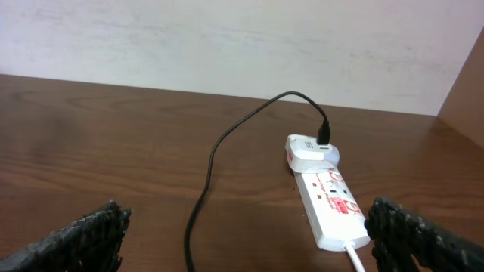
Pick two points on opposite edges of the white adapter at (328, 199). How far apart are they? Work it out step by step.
True size ≈ 15.5 cm
Edges: (307, 137), (347, 251)
Size in the image = √((347 - 307)² + (251 - 137)²) = 121 px
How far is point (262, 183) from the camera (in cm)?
35.9
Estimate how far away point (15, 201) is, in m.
0.289
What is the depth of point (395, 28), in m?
0.530
